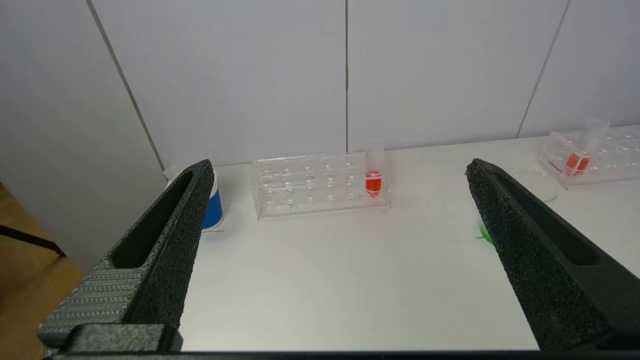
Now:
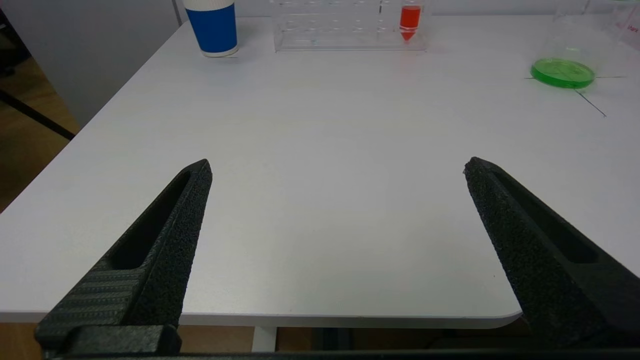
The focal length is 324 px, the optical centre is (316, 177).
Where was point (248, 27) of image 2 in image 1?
[230, 188]
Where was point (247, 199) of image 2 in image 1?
out of view
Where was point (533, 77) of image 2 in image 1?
[482, 236]
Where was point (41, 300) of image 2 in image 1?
out of view
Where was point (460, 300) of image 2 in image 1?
out of view
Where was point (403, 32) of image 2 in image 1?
[369, 194]
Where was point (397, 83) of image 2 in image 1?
[370, 258]
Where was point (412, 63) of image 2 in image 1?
[380, 227]
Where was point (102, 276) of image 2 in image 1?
on the gripper
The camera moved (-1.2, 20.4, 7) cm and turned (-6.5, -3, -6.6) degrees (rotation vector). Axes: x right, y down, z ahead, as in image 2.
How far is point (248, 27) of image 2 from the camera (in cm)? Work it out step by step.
In image 1: (230, 188)
Lens distortion: small
With the camera's turn undone = (230, 188) rotated by (6.5, 3, 6.6) degrees = (249, 142)
Parallax in y = 142 - 27 = 115 px
Pixels from centre = 142 - 177 = -35 px
Depth = (focal length * move down - pixels from centre * move ahead) / parallax = (324 * 20.4 - (-35) * 7) / 115 = (6609.6 - (-245)) / 115 = 6854.6 / 115 = 59.6 cm
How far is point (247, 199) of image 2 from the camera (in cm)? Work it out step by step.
In image 1: out of view, so can't triangulate
Depth ≈ 28.7 cm
